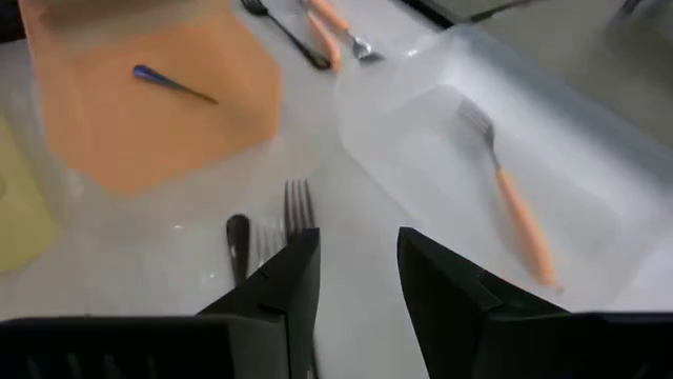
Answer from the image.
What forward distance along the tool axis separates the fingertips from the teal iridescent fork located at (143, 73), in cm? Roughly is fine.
31 centimeters along the approach axis.
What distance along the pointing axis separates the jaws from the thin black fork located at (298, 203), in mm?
It's 183 millimeters.
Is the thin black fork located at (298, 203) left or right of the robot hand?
That's left.
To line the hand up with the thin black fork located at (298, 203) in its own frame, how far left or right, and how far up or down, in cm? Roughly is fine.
The alignment correction needed for the thin black fork located at (298, 203) in the gripper's own frame is 4 centimeters to the left and 6 centimeters down.
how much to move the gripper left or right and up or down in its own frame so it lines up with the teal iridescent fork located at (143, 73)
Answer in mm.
You'd move 229 millimeters to the left and 40 millimeters up.
